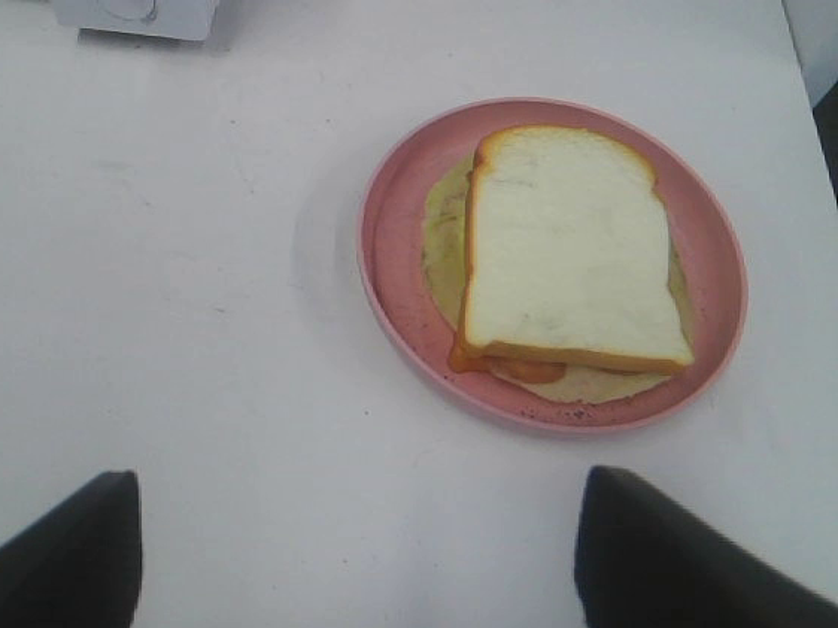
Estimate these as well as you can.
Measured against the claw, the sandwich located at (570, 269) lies right.
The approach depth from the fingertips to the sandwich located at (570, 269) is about 10 in.
